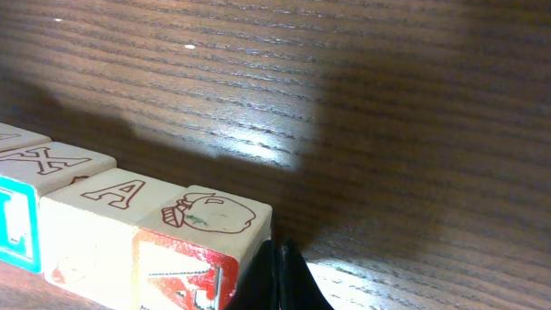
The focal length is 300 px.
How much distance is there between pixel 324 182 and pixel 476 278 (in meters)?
0.05

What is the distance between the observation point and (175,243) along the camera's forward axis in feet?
0.24

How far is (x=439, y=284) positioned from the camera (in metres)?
0.09

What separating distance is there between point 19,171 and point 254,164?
0.07 metres

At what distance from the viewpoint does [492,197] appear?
79 mm

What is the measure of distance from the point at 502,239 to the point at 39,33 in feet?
0.52

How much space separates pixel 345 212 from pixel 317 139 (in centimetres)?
2.4

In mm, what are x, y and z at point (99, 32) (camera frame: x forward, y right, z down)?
(95, -58, -40)

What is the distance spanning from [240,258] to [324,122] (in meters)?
0.04

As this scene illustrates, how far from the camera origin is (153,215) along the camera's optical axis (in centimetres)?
8.1

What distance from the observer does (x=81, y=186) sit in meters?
0.09

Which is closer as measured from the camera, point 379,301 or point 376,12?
point 376,12

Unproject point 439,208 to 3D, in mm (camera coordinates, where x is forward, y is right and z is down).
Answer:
(83, 46, 15)

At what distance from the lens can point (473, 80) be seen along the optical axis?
2.87 inches

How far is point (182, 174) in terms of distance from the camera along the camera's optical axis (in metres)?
0.10

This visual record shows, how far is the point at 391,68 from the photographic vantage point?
0.252 ft

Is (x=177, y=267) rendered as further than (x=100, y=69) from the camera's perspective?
No

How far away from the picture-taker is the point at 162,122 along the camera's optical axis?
0.10m

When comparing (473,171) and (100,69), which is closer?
(473,171)

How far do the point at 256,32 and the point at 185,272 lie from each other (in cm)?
6.7

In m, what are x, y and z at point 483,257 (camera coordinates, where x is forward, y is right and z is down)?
(0.083, 0.058, 0.029)
